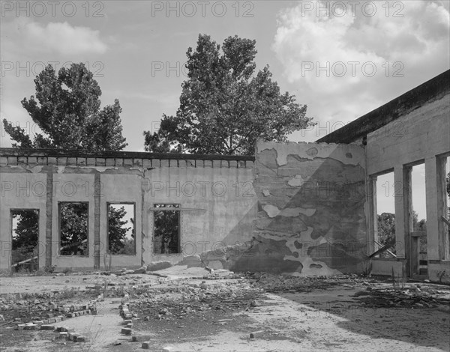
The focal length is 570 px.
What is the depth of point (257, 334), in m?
7.062
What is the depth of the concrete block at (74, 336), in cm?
676.2
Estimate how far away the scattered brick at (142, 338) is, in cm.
671.9
